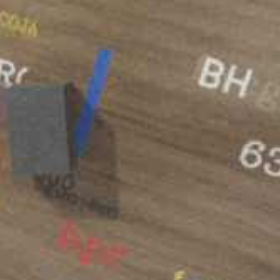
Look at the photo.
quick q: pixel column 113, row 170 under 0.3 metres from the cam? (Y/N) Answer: Y
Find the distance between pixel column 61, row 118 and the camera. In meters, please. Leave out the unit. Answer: 0.208
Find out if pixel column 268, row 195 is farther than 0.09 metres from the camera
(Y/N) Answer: Y
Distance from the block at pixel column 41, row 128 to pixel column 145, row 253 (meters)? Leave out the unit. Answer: 0.069
